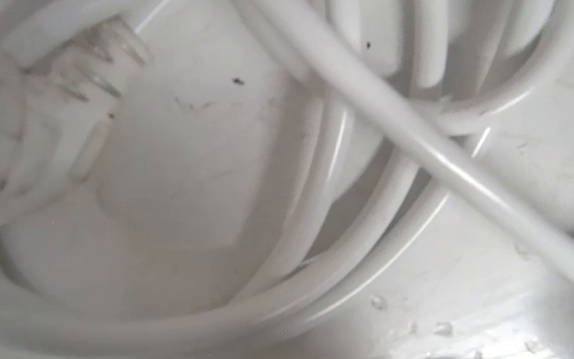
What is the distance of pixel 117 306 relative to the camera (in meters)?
0.11

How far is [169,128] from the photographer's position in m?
0.11

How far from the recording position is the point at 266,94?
0.10m

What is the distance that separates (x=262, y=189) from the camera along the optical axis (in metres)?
0.11

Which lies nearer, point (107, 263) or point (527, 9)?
point (527, 9)

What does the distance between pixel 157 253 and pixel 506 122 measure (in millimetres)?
89

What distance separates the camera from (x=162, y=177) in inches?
4.21

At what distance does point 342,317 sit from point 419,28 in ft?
0.22

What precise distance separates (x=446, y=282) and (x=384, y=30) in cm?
5.9

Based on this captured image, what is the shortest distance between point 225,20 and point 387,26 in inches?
1.46

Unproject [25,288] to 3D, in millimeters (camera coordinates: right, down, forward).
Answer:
(-66, 26, 109)

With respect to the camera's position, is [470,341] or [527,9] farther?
[470,341]

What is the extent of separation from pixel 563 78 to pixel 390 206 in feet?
0.16

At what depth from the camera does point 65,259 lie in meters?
0.11

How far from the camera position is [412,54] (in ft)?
0.34

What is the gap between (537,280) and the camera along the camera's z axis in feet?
0.35

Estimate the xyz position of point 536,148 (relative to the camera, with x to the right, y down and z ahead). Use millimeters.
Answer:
(59, -6, 104)

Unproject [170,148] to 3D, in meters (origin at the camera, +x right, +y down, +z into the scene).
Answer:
(-0.028, -0.007, 0.106)

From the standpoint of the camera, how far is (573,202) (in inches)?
4.15
